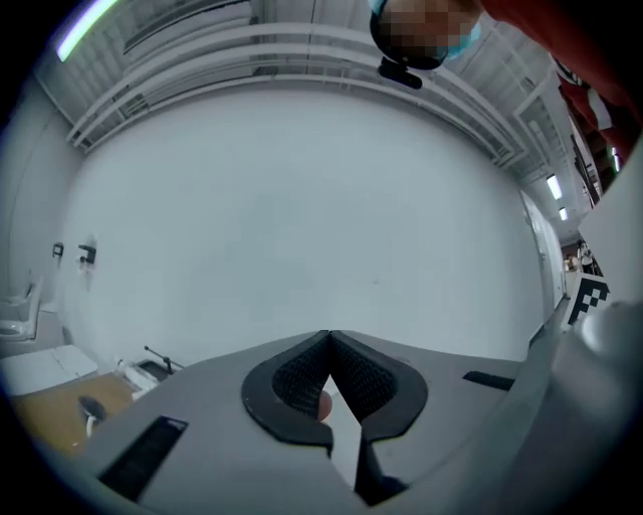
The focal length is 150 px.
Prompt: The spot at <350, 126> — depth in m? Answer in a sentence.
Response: The z-distance from the camera to the spot at <350, 126> is 0.772 meters.

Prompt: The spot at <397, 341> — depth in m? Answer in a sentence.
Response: The z-distance from the camera to the spot at <397, 341> is 0.516 meters.

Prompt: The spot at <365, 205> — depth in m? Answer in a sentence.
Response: The z-distance from the camera to the spot at <365, 205> is 0.633 meters.

